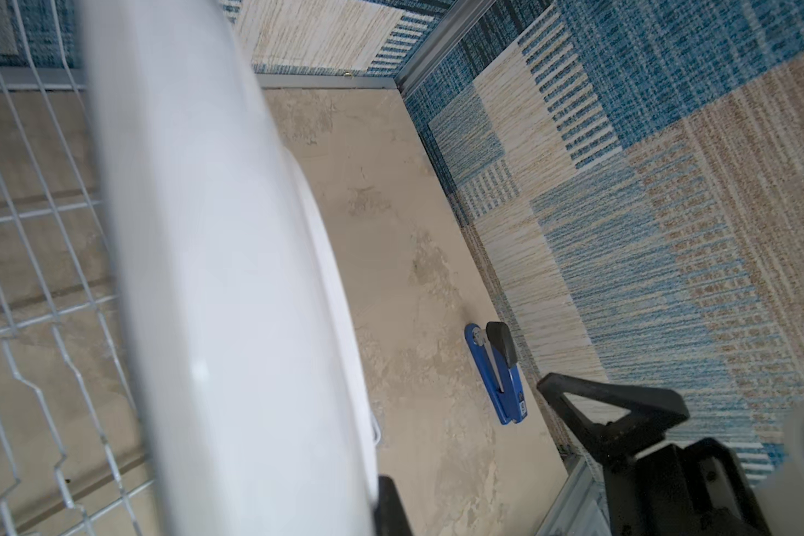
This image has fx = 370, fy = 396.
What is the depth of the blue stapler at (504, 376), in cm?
52.7
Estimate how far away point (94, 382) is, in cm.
31.2
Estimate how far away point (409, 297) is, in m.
0.542
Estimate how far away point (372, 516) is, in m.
0.072
